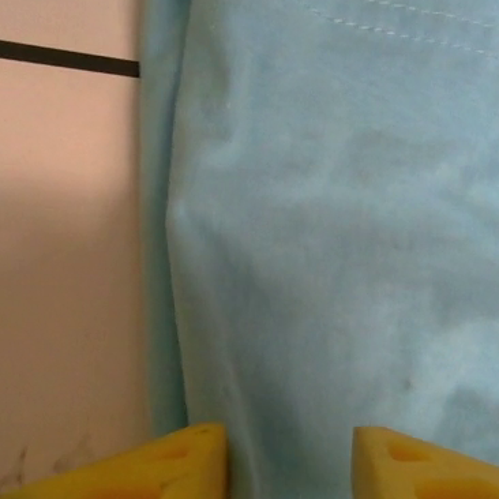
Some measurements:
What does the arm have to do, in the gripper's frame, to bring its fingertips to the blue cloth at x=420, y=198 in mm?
31 mm to the right / 28 mm up / 50 mm forward
